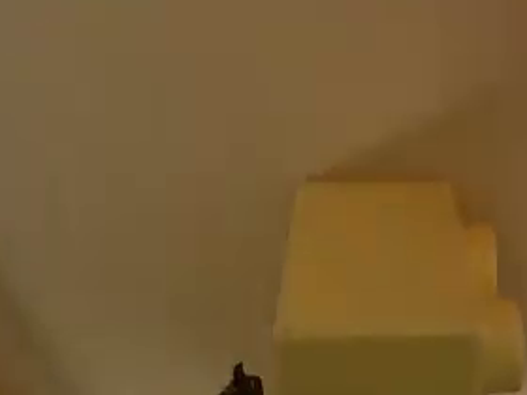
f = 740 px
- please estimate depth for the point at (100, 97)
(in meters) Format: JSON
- {"answer_m": 0.098}
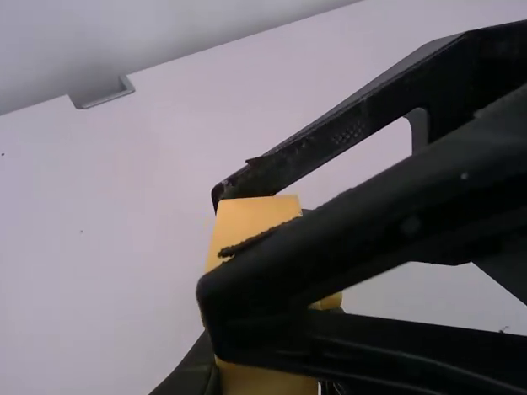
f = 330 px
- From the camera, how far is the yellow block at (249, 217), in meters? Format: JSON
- {"answer_m": 0.081}
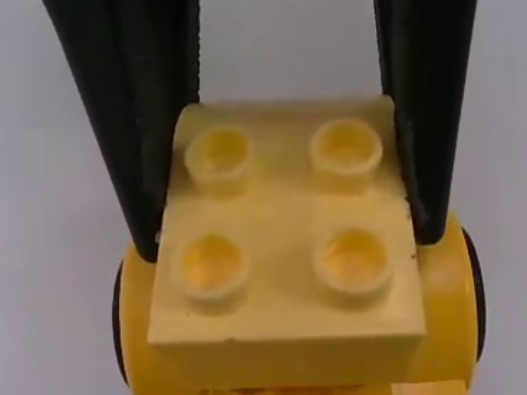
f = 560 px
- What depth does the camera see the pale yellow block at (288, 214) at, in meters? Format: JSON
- {"answer_m": 0.075}
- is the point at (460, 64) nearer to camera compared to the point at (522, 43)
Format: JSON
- {"answer": true}
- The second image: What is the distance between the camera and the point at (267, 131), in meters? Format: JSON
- {"answer_m": 0.372}
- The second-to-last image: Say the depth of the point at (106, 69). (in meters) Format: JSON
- {"answer_m": 0.400}
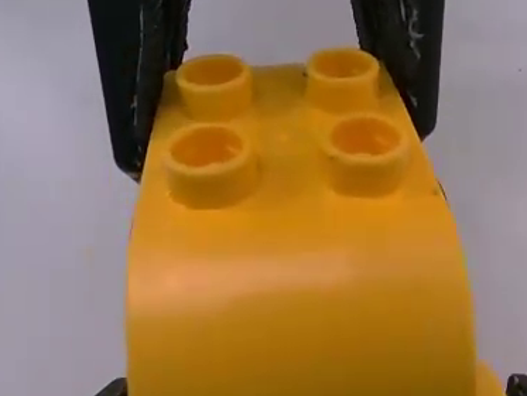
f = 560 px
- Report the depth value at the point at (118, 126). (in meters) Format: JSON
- {"answer_m": 0.075}
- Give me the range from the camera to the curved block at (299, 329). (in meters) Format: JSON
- {"answer_m": 0.053}
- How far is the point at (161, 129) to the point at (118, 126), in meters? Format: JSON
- {"answer_m": 0.007}
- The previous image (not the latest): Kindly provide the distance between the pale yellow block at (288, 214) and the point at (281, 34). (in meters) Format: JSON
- {"answer_m": 0.111}
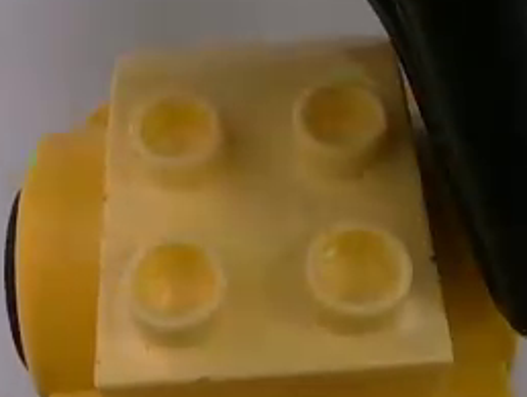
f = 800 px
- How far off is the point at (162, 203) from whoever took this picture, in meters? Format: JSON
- {"answer_m": 0.083}
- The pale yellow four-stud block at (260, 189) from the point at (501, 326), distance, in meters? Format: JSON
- {"answer_m": 0.032}
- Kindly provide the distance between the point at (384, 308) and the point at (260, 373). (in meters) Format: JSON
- {"answer_m": 0.013}
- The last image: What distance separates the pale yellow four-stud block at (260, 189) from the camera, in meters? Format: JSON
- {"answer_m": 0.083}
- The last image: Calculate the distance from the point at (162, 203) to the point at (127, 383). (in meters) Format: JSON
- {"answer_m": 0.019}
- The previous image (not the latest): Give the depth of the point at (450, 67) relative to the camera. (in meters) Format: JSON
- {"answer_m": 0.179}
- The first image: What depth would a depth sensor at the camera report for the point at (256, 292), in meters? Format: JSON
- {"answer_m": 0.108}
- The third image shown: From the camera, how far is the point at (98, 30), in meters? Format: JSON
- {"answer_m": 0.068}
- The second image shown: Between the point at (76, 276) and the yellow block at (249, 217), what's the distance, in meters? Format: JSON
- {"answer_m": 0.245}
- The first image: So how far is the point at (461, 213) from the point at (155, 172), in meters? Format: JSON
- {"answer_m": 0.042}
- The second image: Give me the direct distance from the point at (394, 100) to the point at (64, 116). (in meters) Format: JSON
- {"answer_m": 0.366}
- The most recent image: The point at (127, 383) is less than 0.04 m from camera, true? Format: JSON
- {"answer": false}
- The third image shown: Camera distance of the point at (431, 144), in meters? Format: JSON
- {"answer_m": 0.072}
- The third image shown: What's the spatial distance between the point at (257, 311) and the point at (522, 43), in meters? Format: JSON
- {"answer_m": 0.134}
